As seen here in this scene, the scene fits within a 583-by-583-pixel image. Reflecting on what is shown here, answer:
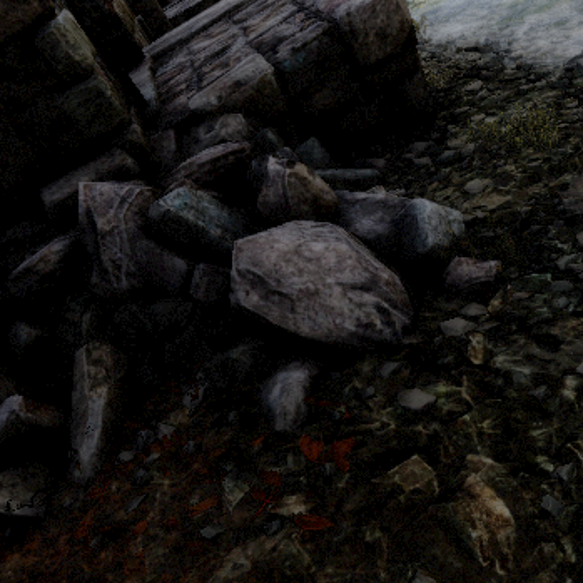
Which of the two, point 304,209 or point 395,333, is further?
point 304,209

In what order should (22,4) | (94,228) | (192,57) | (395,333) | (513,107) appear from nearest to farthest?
(395,333) < (94,228) < (22,4) < (513,107) < (192,57)

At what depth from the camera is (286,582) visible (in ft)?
5.59

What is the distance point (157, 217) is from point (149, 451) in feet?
4.66

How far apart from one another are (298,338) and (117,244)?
1306 millimetres

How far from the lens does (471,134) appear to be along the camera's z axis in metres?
4.42

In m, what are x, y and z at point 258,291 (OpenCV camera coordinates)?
(-0.16, 0.01, 2.69)

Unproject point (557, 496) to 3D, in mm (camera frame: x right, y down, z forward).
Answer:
(888, 687, 1675)

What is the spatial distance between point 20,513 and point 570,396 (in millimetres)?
2293

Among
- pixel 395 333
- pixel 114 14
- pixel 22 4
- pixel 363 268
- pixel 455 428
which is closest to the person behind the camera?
pixel 455 428

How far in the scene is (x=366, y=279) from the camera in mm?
2648

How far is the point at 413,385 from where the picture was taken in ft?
7.56

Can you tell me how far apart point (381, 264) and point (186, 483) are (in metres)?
1.48

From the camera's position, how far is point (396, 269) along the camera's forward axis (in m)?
2.95

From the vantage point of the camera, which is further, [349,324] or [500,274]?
[500,274]

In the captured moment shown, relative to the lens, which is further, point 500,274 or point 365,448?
point 500,274

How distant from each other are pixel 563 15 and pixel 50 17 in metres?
5.91

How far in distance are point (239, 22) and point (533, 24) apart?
3.75m

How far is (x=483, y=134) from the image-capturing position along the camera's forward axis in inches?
169

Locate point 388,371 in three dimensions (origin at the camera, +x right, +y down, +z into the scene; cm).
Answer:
(45, 37, 240)

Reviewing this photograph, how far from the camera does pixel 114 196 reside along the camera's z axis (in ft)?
11.1

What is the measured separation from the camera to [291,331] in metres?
2.61

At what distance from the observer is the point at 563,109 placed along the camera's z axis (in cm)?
441
